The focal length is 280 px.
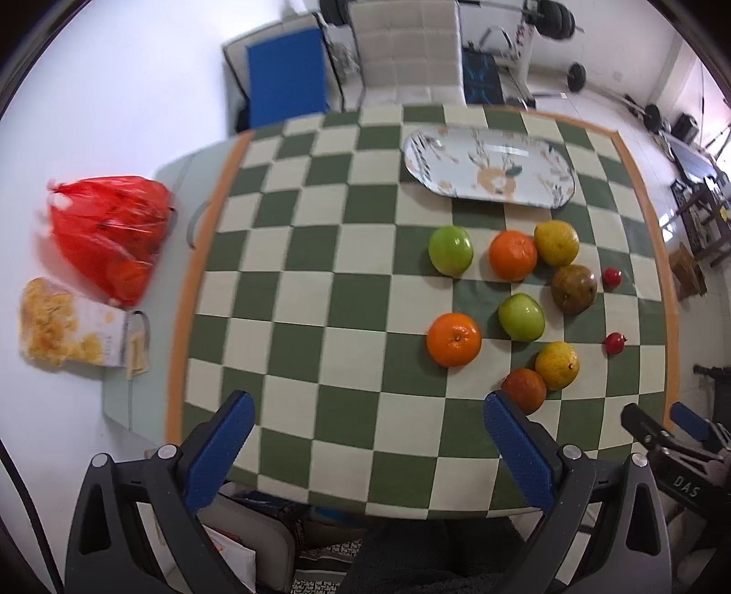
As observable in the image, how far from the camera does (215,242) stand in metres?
0.436

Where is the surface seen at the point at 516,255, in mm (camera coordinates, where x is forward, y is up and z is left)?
(289, 63, -173)

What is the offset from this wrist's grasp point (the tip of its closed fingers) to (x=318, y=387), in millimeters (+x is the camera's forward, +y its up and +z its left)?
(213, -64, 63)

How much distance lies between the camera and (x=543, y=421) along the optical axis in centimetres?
27.7

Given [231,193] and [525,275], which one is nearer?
[525,275]

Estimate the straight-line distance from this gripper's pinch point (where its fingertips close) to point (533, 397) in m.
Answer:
0.223

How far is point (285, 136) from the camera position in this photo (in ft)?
1.548

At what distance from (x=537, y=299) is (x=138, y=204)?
74.4 cm

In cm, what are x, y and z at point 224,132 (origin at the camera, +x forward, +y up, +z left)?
(85.2, 71.1, 58.0)

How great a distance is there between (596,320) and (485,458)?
23.8cm

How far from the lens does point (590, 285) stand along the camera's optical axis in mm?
253

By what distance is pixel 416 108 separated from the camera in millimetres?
429

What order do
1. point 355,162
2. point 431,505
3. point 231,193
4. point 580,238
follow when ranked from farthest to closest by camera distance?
point 231,193
point 355,162
point 580,238
point 431,505

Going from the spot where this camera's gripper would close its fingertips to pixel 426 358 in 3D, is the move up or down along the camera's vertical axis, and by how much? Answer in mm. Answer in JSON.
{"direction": "down", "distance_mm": 24}

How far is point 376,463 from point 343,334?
169 millimetres

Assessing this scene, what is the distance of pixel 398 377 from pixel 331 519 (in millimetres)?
912

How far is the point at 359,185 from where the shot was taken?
0.404 metres

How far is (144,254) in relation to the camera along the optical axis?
44.0 centimetres

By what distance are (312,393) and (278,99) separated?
968 millimetres

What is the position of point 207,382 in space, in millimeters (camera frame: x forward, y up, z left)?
(376, -115, 251)

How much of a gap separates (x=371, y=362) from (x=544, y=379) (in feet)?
0.687

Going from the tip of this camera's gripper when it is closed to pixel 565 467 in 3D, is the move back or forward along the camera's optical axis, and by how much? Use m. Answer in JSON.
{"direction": "back", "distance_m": 0.071}

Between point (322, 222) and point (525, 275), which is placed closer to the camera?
point (525, 275)

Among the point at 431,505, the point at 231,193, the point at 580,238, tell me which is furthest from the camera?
the point at 231,193

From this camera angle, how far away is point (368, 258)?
372 millimetres

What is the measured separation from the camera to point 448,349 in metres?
0.291

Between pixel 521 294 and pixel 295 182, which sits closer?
pixel 521 294
